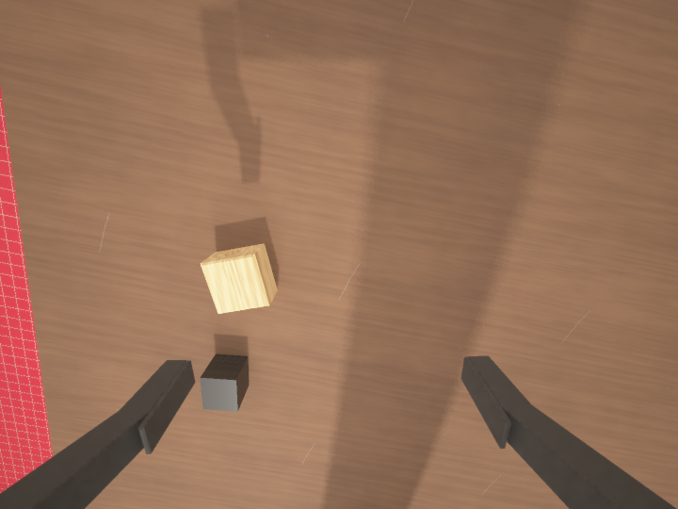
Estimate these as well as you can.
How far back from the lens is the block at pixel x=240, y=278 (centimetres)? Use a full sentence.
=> Seen from the camera, the block at pixel x=240, y=278 lies at a depth of 17.8 cm.
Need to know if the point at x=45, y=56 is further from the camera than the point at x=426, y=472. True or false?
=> False
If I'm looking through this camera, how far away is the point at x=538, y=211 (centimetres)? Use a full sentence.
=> The range from the camera to the point at x=538, y=211 is 18.6 cm.
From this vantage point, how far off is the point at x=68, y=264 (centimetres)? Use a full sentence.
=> The point at x=68, y=264 is at a depth of 20.3 cm.
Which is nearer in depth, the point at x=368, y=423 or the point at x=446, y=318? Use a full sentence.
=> Of the point at x=368, y=423 and the point at x=446, y=318, the lower depth value goes to the point at x=446, y=318.
